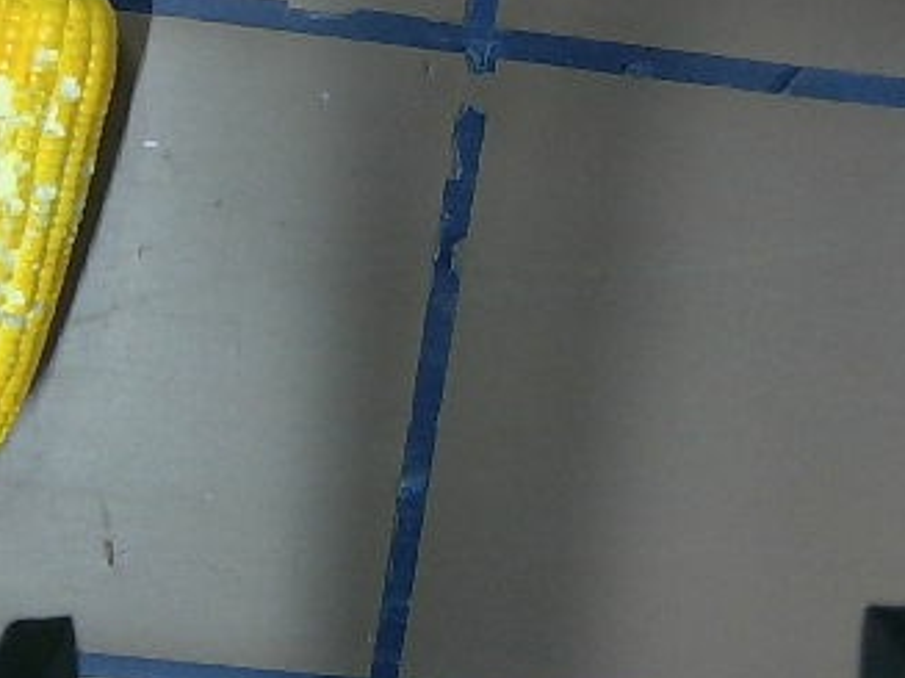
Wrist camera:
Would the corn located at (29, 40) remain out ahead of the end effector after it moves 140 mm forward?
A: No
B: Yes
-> B
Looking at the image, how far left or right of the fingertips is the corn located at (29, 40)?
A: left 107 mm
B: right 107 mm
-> A
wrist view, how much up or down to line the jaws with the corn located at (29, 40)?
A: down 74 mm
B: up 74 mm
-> B
